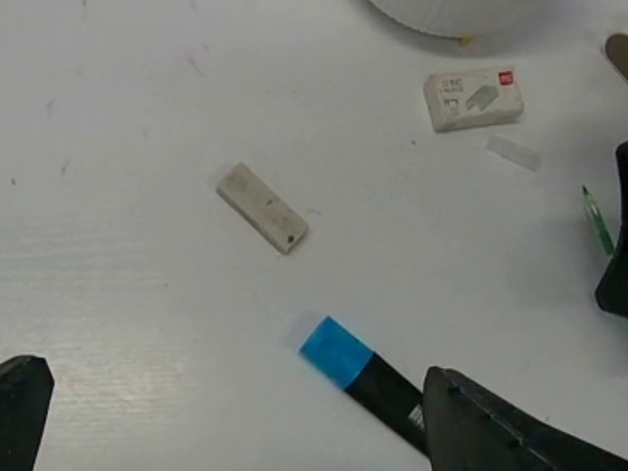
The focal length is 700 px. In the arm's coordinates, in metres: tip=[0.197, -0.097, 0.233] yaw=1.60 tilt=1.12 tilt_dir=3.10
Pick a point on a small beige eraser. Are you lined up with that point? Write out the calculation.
Small beige eraser: at (243, 188)
Where the gripper would land if lowered straight down: (187, 429)
Error right in the image ≈ 0.026 m
Error up in the image ≈ 0.131 m
Image right, in the arm's axes = (cos(yaw), sin(yaw)) = (cos(1.60), sin(1.60)) = (-0.029, 1.000)
Image up, in the arm's axes = (-sin(yaw), cos(yaw)) = (-1.000, -0.029)
Move = error right × image right + error up × image up = 0.026 × (-0.029, 1.000) + 0.131 × (-1.000, -0.029) = (-0.132, 0.022) m
Target = tip + move = (0.197, -0.097) + (-0.132, 0.022) = (0.065, -0.075) m
Length of the move = √((-0.132)² + 0.022²) = 0.134 m
Lined up (within 0.02 m)? 0.134 ≥ 0.02, so no
